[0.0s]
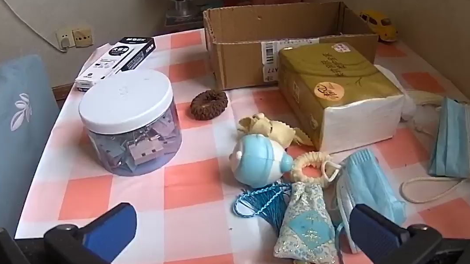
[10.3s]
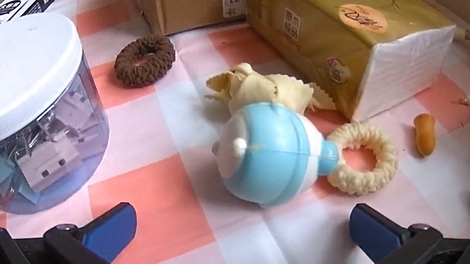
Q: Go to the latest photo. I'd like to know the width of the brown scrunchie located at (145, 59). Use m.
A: 0.046
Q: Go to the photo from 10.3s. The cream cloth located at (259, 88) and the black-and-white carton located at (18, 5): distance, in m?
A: 0.317
